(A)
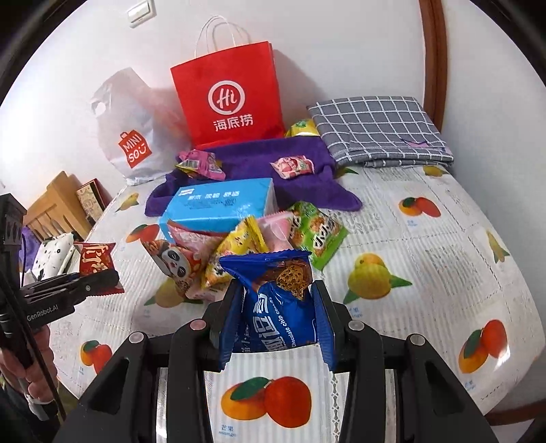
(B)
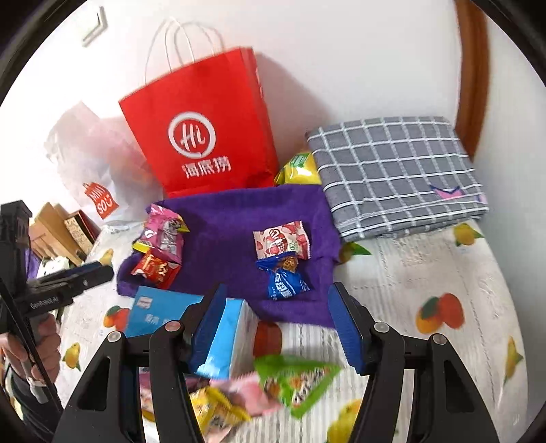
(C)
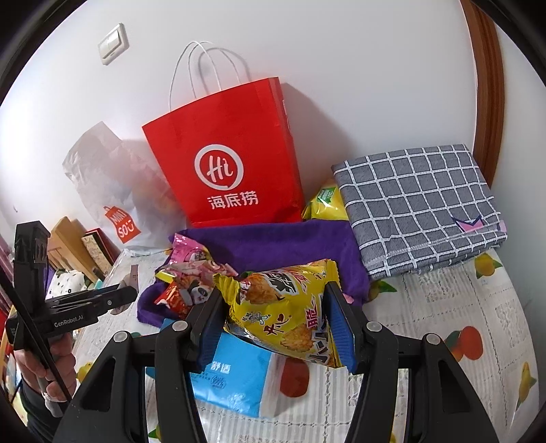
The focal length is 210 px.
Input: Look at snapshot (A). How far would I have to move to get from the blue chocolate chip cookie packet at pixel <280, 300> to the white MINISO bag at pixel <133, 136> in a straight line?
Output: 53.9 cm
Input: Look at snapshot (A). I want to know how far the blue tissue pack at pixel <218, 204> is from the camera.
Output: 25.6 cm
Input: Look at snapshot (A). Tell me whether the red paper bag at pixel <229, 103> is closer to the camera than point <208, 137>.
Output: Yes
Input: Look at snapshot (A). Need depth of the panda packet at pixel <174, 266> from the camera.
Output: 20.9 cm
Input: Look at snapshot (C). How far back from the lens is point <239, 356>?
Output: 18.3 cm
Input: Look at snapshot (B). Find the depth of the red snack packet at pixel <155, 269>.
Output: 28.4 cm
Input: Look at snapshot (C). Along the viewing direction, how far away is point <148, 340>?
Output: 6.6 cm
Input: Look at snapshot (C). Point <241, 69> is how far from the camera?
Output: 29.2 cm
